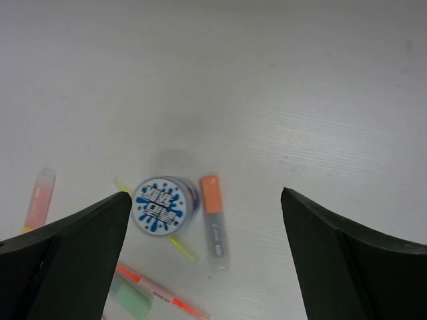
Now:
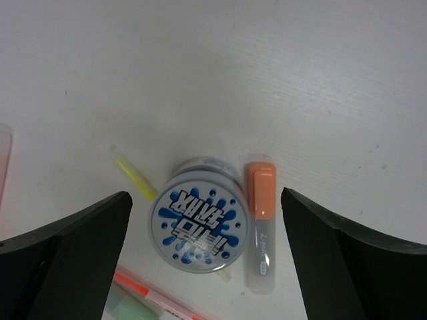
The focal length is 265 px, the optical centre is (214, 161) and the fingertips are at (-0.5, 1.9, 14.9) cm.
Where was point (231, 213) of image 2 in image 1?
[177, 196]
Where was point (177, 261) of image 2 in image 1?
[148, 230]
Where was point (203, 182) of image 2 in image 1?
[160, 179]
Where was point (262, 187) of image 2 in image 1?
[209, 190]
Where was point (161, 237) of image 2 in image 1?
[137, 215]
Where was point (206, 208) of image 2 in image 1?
[162, 194]
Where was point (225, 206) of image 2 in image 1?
[172, 192]
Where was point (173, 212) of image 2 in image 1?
[143, 199]
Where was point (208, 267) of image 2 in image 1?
[166, 232]
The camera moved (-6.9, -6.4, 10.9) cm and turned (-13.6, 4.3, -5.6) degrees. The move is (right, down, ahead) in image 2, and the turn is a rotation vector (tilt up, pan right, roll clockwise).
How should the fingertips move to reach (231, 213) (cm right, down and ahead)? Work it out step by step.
Match in image 1: (177, 196)
Lens distortion: small
With the camera's turn undone = (177, 196) rotated by (13.6, -4.3, 5.6) degrees = (156, 128)
Parallax in y = 128 - 213 = -85 px
Pixels from centre = 128 - 161 = -33 px
Depth = (focal length · move down - pixels from centre · move ahead) / parallax = (265 · (-6.4) - (-33) · 10.9) / (-85) = (-1696 - (-359.7)) / (-85) = -1336.3 / (-85) = 15.7 cm
Right of the camera = (x - centre x) · depth / focal length = (231 - 214) · 15.7 / 265 = 1.0 cm
Down from the camera = (y - centre y) · depth / focal length = (213 - 161) · 15.7 / 265 = 3.1 cm
From the fingertips = (right, down, depth) - fingertips = (1.0, 3.1, 15.7) - (-0.5, 1.9, 14.9) = (1.5, 1.2, 0.8) cm
Would closing now pinch that exact spot? maybe
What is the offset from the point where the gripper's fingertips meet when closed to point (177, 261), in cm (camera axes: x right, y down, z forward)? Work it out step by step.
Match in image 1: (148, 230)
Lens distortion: small
With the camera's turn undone = (148, 230) rotated by (13.6, -4.3, 5.6) degrees = (125, 159)
Parallax in y = 159 - 261 = -102 px
Pixels from centre = 159 - 161 = -2 px
Depth = (focal length · move down - pixels from centre · move ahead) / parallax = (265 · (-6.4) - (-2) · 10.9) / (-102) = (-1696 - (-21.8)) / (-102) = -1674.2 / (-102) = 16.4 cm
Right of the camera = (x - centre x) · depth / focal length = (177 - 214) · 16.4 / 265 = -2.3 cm
Down from the camera = (y - centre y) · depth / focal length = (261 - 161) · 16.4 / 265 = 6.2 cm
From the fingertips = (right, down, depth) - fingertips = (-2.3, 6.2, 16.4) - (-0.5, 1.9, 14.9) = (-1.8, 4.3, 1.5) cm
Would closing now pinch that exact spot? no
